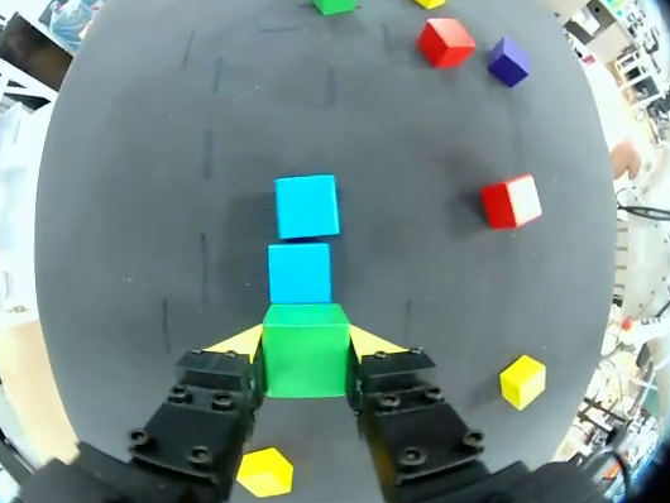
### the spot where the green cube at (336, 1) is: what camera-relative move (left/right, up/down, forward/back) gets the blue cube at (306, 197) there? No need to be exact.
0.02 meters to the right, 0.17 meters up, 0.02 meters forward.

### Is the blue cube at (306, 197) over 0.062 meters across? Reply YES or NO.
NO.

